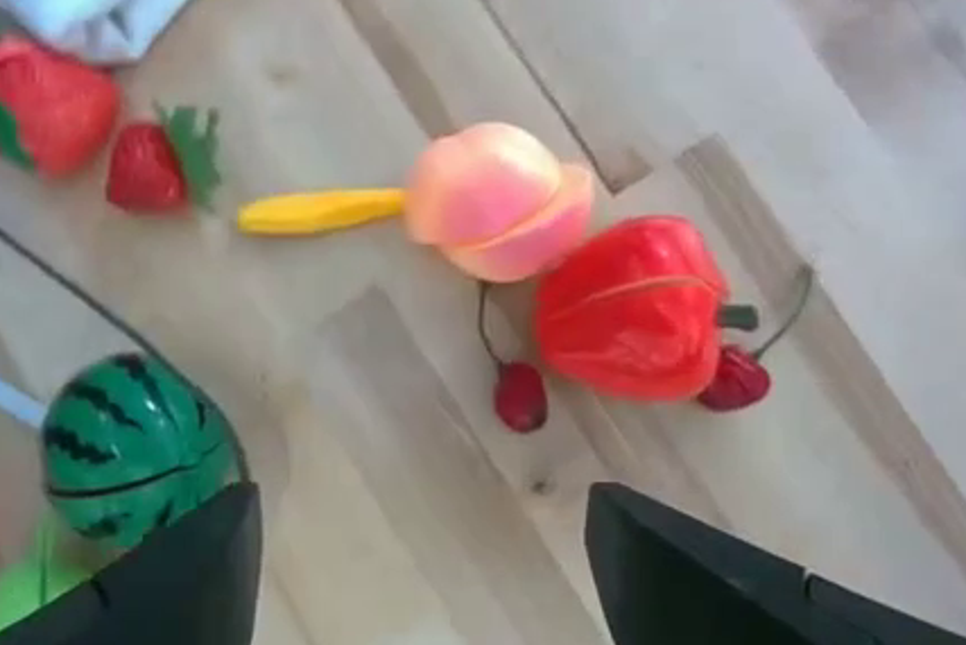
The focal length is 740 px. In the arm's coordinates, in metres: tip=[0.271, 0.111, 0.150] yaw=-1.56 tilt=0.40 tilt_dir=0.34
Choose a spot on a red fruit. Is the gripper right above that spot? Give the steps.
Red fruit: at (521, 401)
Going straight down, the gripper lands at: (464, 447)
Error right in the picture: about 0.020 m
Error up in the picture: about 0.017 m
Picture right, in the arm's axes = (cos(yaw), sin(yaw)) = (cos(-1.56), sin(-1.56)) = (0.011, -1.000)
Picture up, in the arm's axes = (-sin(yaw), cos(yaw)) = (1.000, 0.011)
Move = error right * picture right + error up * picture up = 0.020 * (0.011, -1.000) + 0.017 * (1.000, 0.011) = (0.017, -0.020) m
Target = tip + move = (0.271, 0.111) + (0.017, -0.020) = (0.288, 0.091) m
Length of the move = sqrt(0.017^2 + (-0.020)^2) = 0.026 m
Lined up (within 0.02 m)? 0.026 >= 0.02, so no
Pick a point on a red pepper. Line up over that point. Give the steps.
Red pepper: at (632, 315)
Going straight down, the gripper lands at: (464, 447)
Error right in the picture: about 0.050 m
Error up in the picture: about 0.041 m
Picture right, in the arm's axes = (cos(yaw), sin(yaw)) = (cos(-1.56), sin(-1.56)) = (0.011, -1.000)
Picture up, in the arm's axes = (-sin(yaw), cos(yaw)) = (1.000, 0.011)
Move = error right * picture right + error up * picture up = 0.050 * (0.011, -1.000) + 0.041 * (1.000, 0.011) = (0.042, -0.050) m
Target = tip + move = (0.271, 0.111) + (0.042, -0.050) = (0.313, 0.061) m
Length of the move = sqrt(0.042^2 + (-0.050)^2) = 0.065 m
Lined up already (within 0.02 m)? 0.065 >= 0.02, so no
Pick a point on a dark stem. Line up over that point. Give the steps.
Dark stem: at (808, 270)
Going straight down, the gripper lands at: (464, 447)
Error right in the picture: about 0.122 m
Error up in the picture: about 0.064 m
Picture right, in the arm's axes = (cos(yaw), sin(yaw)) = (cos(-1.56), sin(-1.56)) = (0.011, -1.000)
Picture up, in the arm's axes = (-sin(yaw), cos(yaw)) = (1.000, 0.011)
Move = error right * picture right + error up * picture up = 0.122 * (0.011, -1.000) + 0.064 * (1.000, 0.011) = (0.065, -0.121) m
Target = tip + move = (0.271, 0.111) + (0.065, -0.121) = (0.336, -0.010) m
Length of the move = sqrt(0.065^2 + (-0.121)^2) = 0.137 m
Lined up already (within 0.02 m)? 0.137 >= 0.02, so no
